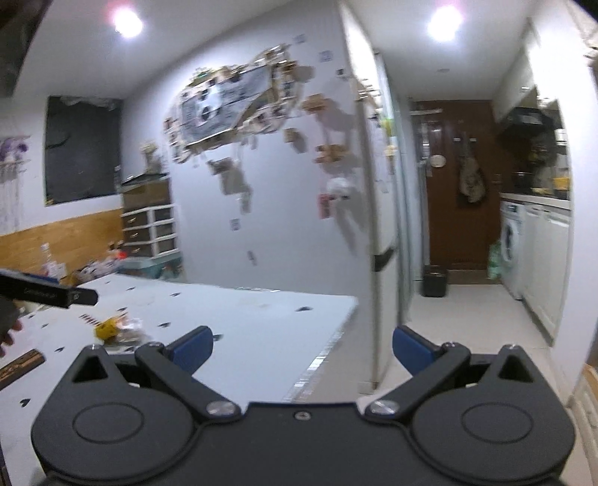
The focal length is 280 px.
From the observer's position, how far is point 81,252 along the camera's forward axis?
140.3cm

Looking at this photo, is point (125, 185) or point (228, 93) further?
point (125, 185)

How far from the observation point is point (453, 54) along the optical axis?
1.43 m

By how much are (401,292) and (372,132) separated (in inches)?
43.70

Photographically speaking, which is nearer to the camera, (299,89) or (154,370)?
(154,370)

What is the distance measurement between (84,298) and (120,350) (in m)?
0.25

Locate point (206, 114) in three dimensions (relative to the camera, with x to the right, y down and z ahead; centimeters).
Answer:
(-53.4, -78.0, 128.0)

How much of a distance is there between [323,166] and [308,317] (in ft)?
2.51

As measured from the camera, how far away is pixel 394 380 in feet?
4.47

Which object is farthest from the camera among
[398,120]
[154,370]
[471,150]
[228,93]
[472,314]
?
[471,150]

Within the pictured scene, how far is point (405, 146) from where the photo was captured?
2520mm

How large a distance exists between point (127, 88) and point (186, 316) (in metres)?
1.96

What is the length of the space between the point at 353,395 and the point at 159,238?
1.38 meters

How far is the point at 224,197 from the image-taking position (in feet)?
4.50

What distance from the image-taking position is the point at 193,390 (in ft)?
0.20

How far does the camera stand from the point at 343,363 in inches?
51.62

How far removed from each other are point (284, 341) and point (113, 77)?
203.6 cm

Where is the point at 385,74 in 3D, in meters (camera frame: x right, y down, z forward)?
(0.563, -1.311, 1.599)

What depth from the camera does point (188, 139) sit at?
136.8 centimetres

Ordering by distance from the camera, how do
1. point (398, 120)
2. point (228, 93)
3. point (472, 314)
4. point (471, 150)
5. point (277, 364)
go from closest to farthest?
point (277, 364) → point (228, 93) → point (472, 314) → point (398, 120) → point (471, 150)

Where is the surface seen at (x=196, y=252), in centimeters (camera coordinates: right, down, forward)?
(-65.1, -4.1, 155.9)

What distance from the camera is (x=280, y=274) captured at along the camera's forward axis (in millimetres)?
1335

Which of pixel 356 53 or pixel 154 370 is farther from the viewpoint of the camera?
pixel 356 53
